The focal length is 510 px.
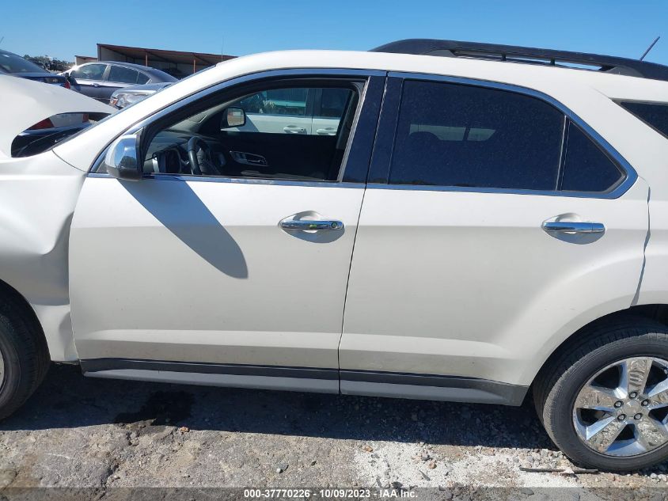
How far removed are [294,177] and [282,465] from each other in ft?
4.39

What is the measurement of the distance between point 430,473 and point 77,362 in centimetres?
173

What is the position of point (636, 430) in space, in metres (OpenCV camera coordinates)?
(1.41, 0.84, 2.36)

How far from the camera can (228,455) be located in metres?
2.41

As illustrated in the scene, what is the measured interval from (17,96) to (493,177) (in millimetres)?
2574

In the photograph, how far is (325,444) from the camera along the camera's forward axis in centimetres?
253

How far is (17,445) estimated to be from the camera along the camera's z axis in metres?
2.37

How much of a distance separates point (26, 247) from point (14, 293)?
30cm

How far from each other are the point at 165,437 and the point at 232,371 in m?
0.54

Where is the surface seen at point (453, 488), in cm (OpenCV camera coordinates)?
(54, 109, 231)

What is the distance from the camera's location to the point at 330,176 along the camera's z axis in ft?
7.68

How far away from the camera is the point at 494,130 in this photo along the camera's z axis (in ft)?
7.20

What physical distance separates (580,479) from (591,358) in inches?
26.1

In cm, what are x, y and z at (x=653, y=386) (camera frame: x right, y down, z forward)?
(145, 62, 229)

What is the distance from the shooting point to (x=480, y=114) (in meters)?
2.19

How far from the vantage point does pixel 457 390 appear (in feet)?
7.56

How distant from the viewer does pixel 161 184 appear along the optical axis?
2.15 m

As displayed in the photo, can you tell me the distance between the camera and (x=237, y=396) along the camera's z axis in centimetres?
285

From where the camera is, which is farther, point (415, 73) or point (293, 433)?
point (293, 433)

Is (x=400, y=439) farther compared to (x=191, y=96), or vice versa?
(x=400, y=439)
